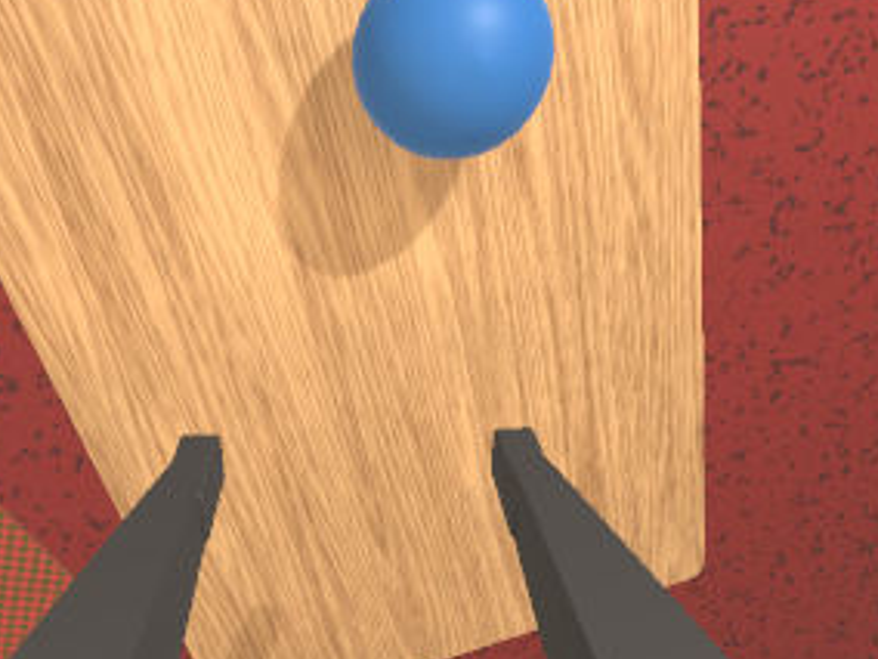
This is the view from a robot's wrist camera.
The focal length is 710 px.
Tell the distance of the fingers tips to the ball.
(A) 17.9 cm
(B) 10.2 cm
B
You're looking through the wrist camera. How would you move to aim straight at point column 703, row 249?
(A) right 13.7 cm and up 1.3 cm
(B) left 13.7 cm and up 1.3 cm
A
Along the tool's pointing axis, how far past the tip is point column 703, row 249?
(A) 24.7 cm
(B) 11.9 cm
B
